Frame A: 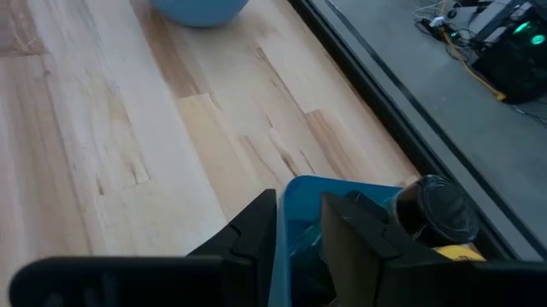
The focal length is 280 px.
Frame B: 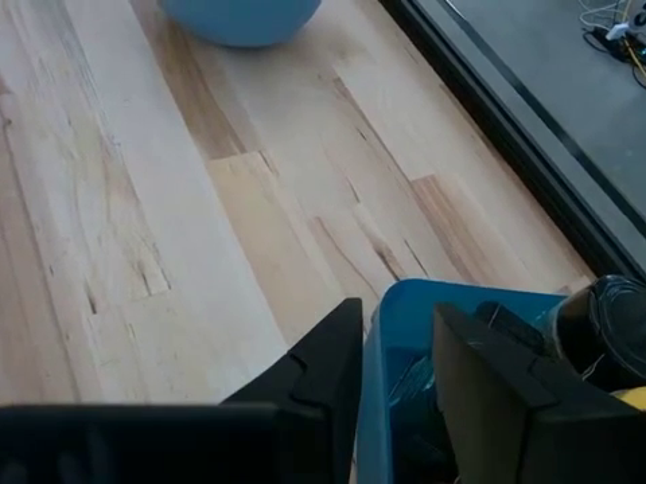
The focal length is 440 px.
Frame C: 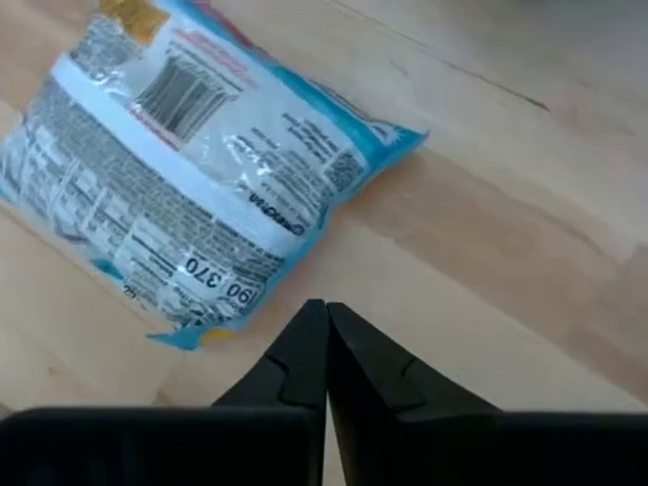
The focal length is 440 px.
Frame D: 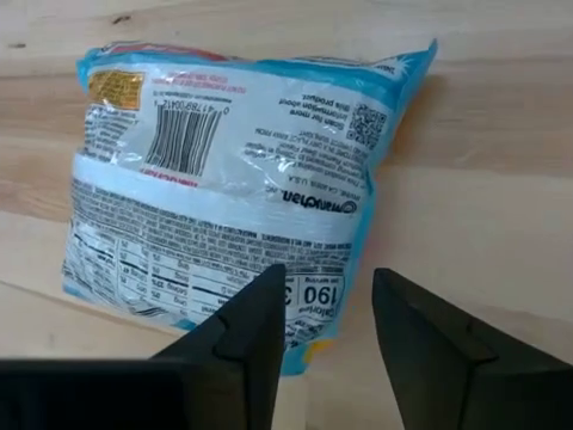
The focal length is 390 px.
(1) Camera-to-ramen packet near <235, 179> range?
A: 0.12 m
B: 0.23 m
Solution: A: 0.12 m
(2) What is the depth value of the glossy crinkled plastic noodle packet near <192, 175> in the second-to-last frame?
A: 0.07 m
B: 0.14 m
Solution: B: 0.14 m
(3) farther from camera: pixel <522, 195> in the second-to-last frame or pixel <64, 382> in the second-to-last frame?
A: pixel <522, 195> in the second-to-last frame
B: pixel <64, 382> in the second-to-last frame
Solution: B: pixel <64, 382> in the second-to-last frame
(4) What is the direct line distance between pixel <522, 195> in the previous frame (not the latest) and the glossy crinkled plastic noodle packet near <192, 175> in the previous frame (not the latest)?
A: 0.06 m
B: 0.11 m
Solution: B: 0.11 m
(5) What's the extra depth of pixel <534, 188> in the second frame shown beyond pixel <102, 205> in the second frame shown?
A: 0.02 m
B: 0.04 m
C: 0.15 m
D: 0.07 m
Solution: D: 0.07 m
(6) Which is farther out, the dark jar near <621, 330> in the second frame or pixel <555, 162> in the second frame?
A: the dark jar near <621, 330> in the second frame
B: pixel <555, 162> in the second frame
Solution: B: pixel <555, 162> in the second frame
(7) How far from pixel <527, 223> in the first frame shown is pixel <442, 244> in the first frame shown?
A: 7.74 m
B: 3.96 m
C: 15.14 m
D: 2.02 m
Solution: D: 2.02 m
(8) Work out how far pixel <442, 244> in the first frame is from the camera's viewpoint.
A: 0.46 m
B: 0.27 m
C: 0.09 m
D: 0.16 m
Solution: D: 0.16 m
